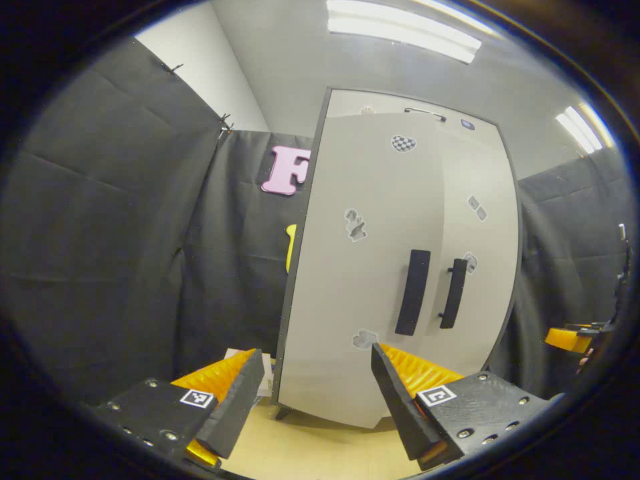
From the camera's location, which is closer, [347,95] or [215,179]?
[347,95]

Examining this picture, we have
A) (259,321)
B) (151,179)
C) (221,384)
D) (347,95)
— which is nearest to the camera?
(221,384)

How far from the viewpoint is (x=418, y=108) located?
16.93 inches

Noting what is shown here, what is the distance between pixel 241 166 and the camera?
1132 mm

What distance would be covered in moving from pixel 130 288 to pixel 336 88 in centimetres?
108.1

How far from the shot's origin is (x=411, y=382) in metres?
0.084

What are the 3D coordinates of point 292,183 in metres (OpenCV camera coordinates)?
(-0.154, -0.363, 1.155)

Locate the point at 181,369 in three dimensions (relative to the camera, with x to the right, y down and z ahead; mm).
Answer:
(-695, 752, 723)

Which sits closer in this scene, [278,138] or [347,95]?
[347,95]

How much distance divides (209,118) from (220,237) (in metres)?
0.869

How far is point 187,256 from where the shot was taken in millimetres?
927

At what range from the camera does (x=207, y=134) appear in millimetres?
1008

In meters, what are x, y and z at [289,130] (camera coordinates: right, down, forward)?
(-0.465, -1.978, 2.986)

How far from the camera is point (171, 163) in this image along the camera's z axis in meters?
0.771

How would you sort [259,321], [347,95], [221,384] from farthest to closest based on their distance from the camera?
[259,321]
[347,95]
[221,384]

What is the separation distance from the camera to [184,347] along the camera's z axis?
2.577 feet

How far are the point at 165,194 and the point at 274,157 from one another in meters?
0.682

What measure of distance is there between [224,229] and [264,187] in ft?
1.116

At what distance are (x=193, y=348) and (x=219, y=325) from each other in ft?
0.693

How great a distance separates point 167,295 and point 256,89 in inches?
115.56

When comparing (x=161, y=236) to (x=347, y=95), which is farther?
(x=161, y=236)

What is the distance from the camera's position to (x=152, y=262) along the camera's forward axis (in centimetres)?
70.0

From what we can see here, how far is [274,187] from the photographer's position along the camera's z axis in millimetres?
1142
